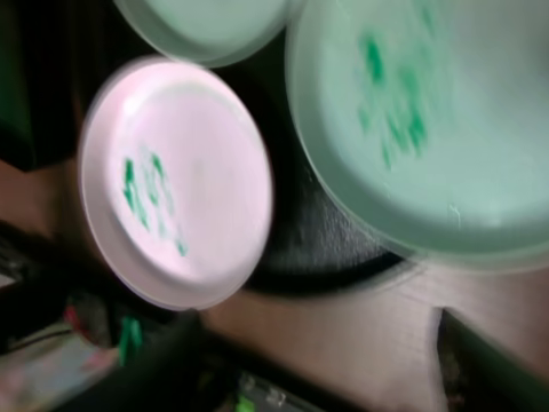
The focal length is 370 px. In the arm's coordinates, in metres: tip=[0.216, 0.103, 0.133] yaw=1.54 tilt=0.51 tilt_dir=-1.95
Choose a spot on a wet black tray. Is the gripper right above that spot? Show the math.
Wet black tray: at (321, 259)
Where the gripper would land: (420, 219)
Error right in the image ≈ -0.070 m
Error up in the image ≈ -0.046 m
Image right, in the arm's axes = (cos(yaw), sin(yaw)) = (cos(1.54), sin(1.54)) = (0.031, 1.000)
Image up, in the arm's axes = (-sin(yaw), cos(yaw)) = (-1.000, 0.031)
Move = error right · image right + error up · image up = -0.070 · (0.031, 1.000) + (-0.046) · (-1.000, 0.031) = (0.044, -0.071) m
Target = tip + move = (0.216, 0.103) + (0.044, -0.071) = (0.260, 0.032) m
Distance to move = √(0.044² + (-0.071)²) = 0.084 m
Lined up (within 0.02 m)? 0.084 ≥ 0.02, so no
